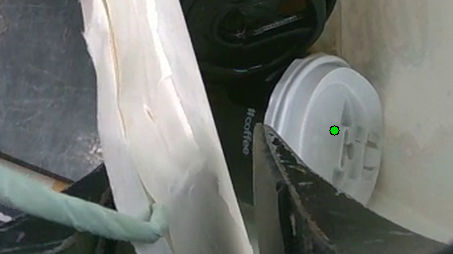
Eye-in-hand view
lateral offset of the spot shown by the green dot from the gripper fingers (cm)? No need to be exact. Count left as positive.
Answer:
-6
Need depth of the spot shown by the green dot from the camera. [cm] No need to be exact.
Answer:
24
